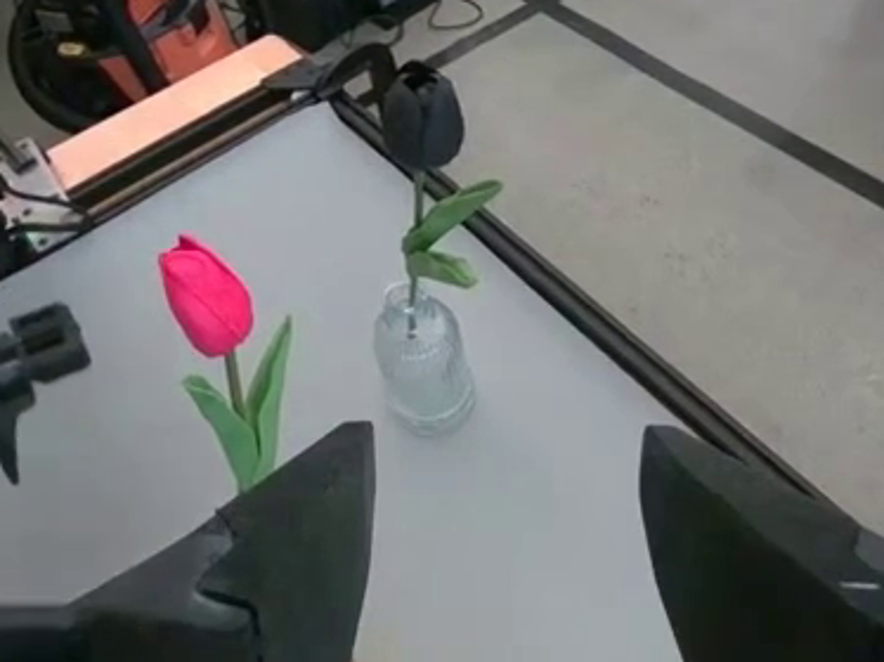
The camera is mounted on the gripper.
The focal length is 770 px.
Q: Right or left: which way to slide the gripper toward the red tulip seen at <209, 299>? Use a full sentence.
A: With respect to the fingers, the red tulip seen at <209, 299> is located on the left.
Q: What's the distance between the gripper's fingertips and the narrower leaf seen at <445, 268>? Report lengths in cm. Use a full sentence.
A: Right now, the narrower leaf seen at <445, 268> is 29.2cm from the gripper tips.
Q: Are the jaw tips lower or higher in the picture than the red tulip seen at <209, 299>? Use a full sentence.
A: The jaw tips are lower in the picture.
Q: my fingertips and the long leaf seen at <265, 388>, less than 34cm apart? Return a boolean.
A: True
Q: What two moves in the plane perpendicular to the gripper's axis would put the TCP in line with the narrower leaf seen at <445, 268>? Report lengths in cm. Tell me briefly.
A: Go 0.9cm left and 5.9cm down.
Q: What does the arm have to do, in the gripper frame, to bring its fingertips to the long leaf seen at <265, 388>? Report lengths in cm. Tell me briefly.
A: You'd move 8.2cm left, 8.0cm down and 18.7cm forward.
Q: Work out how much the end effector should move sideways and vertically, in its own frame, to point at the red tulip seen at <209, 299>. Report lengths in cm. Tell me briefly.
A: Go 9.5cm left and 3.4cm down.
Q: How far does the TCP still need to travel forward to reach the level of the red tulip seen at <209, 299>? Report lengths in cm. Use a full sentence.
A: The approach depth from the fingertips to the red tulip seen at <209, 299> is about 16.6cm.
